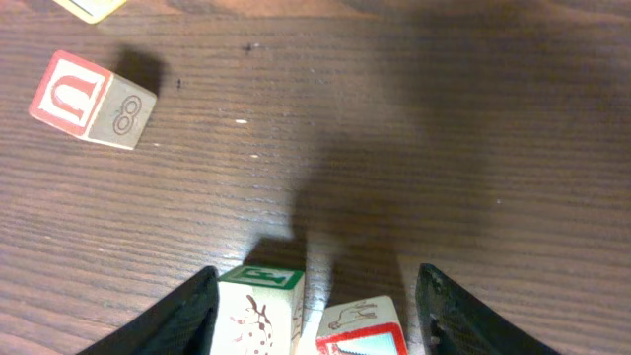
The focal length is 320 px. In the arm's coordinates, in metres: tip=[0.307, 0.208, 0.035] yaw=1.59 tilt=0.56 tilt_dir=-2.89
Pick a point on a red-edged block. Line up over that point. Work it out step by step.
Red-edged block: pixel (360, 326)
Spot straight below the gripper: (327, 268)
Error right in the image ≈ 0.014 m
Error up in the image ≈ -0.016 m
Image right, in the arm's axes = (cos(yaw), sin(yaw)) = (cos(1.59), sin(1.59)) = (-0.019, 1.000)
Image up, in the arm's axes = (-sin(yaw), cos(yaw)) = (-1.000, -0.019)
Move = error right × image right + error up × image up = 0.014 × (-0.019, 1.000) + (-0.016) × (-1.000, -0.019) = (0.016, 0.014) m
Target = tip + move = (0.307, 0.208) + (0.016, 0.014) = (0.323, 0.222) m
Distance to move = √(0.016² + 0.014²) = 0.021 m
Lined up before the move (within 0.02 m)? 0.021 ≥ 0.02, so no
